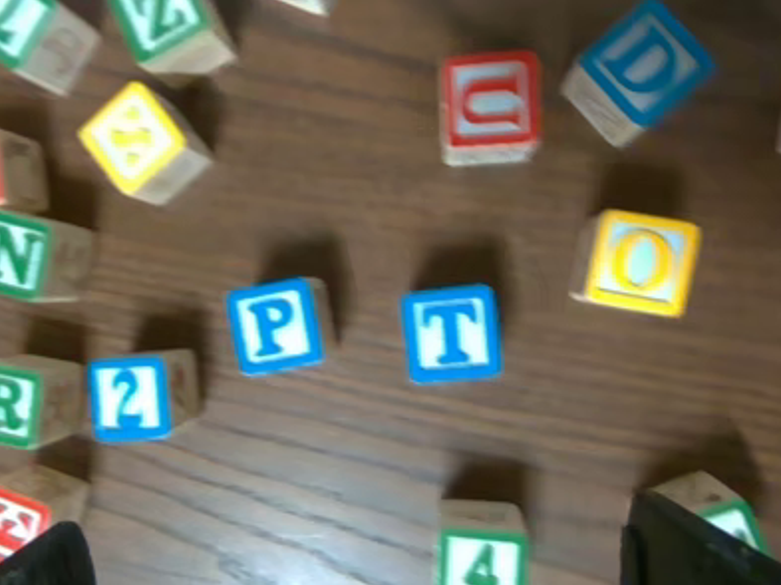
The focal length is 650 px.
Operator: Splitting the image with a vertical line between the yellow cube at (638, 249) and the red-faced cube at (489, 118), is the red-faced cube at (489, 118) in the right or left part?
Robot: left
Operator: If a robot used the red-faced cube at (489, 118)'s position as its estimate of where the yellow cube at (638, 249) is, which way would that estimate be off in the image, right or left?
Robot: left
Operator: Calling sorted(objects, key=lambda o: o.y) on pixel coordinates with y pointing down, which is last, the yellow cube at (638, 249) or the red-faced cube at (489, 118)?
Robot: the yellow cube
